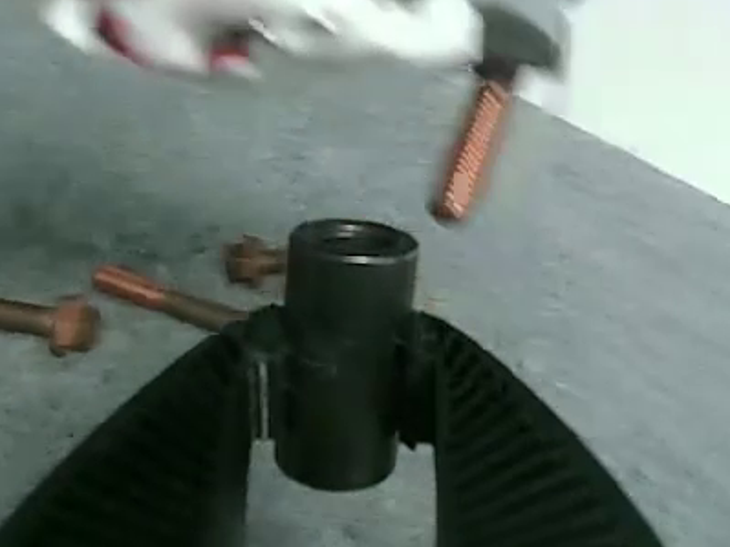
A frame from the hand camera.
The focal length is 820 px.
Would a 10 millimetres slot accommodate the black sleeve seen at column 352, row 269 widthwise?
=> no
longest dimension the black sleeve seen at column 352, row 269
Tell me briefly.
=> Best guess, 39 millimetres.
Give me the range from the camera to the black sleeve seen at column 352, row 269. Tell me briefly.
=> 111 millimetres from the camera.
